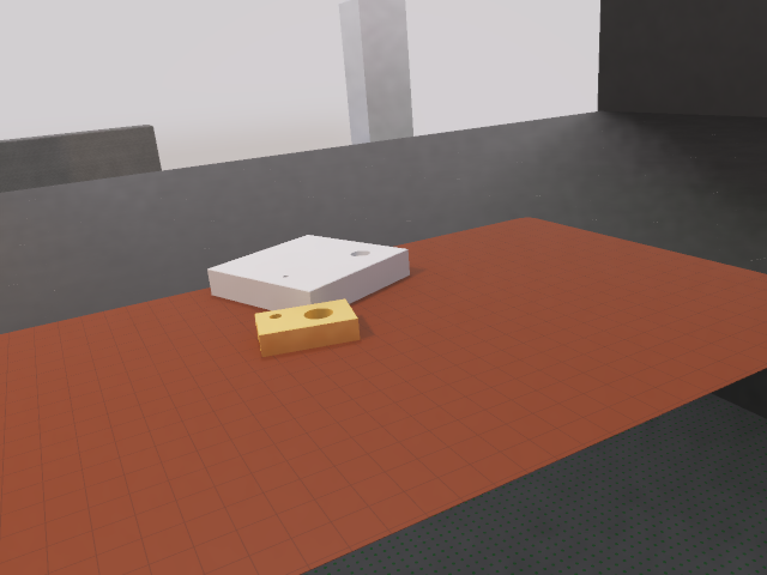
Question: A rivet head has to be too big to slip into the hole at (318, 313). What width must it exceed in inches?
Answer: 0.8 in

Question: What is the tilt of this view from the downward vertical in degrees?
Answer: 71°

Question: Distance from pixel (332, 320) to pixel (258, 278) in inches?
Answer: 3.9 in

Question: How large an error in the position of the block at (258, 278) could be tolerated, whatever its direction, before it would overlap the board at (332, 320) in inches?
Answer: 0.3 in

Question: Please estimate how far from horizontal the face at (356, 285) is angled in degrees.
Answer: 90°

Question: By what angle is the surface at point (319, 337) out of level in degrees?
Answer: 90°

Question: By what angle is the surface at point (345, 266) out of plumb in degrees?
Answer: 90°

